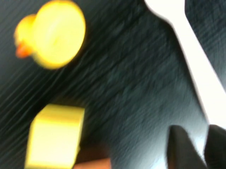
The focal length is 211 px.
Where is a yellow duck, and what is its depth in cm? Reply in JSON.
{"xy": [53, 33], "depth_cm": 16.0}
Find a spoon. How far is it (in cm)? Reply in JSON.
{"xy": [197, 70], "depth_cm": 18.9}
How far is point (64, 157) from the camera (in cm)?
16.7
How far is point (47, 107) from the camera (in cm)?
18.7
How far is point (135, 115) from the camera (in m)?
0.195
